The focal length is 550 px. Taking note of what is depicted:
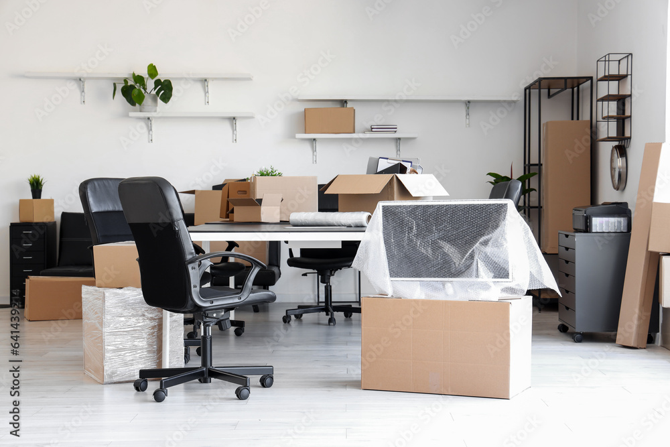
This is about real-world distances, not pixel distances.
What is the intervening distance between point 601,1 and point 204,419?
14.1 ft

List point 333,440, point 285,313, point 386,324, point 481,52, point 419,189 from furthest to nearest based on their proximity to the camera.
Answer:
point 481,52 > point 285,313 > point 419,189 > point 386,324 > point 333,440

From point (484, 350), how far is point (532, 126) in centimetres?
323

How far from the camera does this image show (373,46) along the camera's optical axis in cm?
502

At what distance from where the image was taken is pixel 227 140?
5055 millimetres

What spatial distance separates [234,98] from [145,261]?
2.95 metres

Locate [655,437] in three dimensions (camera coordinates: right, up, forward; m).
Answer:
(1.16, -0.77, 2.00)

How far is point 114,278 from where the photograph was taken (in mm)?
2754

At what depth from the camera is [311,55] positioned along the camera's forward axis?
502 cm

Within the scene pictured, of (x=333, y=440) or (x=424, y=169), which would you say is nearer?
(x=333, y=440)

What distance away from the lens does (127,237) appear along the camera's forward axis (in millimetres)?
3359

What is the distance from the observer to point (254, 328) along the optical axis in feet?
12.8

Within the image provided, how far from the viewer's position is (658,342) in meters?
3.36

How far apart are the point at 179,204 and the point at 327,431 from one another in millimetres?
1077

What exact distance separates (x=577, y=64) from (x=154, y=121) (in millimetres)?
3831

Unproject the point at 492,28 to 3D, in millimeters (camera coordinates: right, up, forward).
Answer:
(1413, 1754, 4988)

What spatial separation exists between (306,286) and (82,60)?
2882 mm

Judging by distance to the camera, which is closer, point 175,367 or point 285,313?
point 175,367

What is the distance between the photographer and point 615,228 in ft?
11.4

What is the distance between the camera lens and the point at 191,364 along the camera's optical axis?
3.02 meters

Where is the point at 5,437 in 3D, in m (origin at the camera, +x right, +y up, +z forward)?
(-1.19, -0.78, 2.01)

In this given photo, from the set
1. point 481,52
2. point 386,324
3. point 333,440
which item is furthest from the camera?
point 481,52

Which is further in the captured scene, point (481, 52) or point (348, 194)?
point (481, 52)
